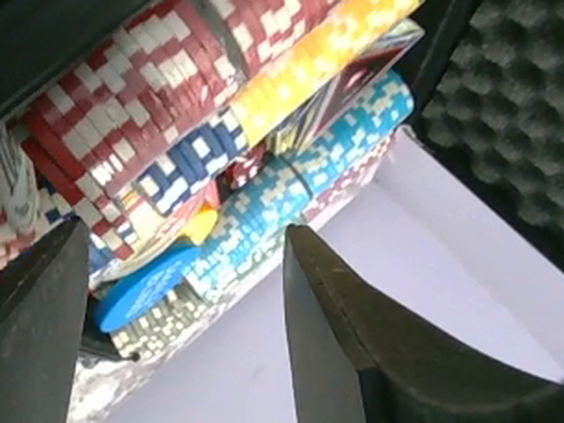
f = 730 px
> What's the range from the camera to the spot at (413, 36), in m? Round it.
0.29 meters
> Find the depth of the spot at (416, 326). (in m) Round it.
0.09 meters
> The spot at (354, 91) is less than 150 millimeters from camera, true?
nope
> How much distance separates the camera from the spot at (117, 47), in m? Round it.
0.14 meters
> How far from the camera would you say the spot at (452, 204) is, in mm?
754 millimeters
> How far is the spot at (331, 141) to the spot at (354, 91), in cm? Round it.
5 centimeters
